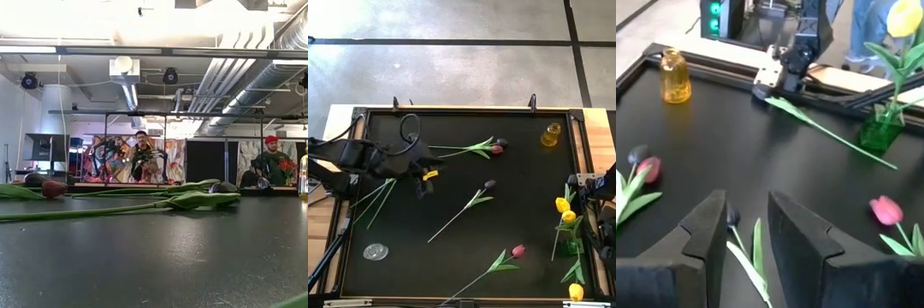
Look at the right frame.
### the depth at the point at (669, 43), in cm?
73.1 centimeters

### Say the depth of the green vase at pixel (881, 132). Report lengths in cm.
57.3 centimeters

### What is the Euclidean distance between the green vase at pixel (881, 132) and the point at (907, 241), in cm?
21.1 centimeters

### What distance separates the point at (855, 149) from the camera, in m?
0.586 meters

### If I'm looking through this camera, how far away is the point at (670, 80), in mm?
549 millimeters

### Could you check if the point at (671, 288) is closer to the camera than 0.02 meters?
No

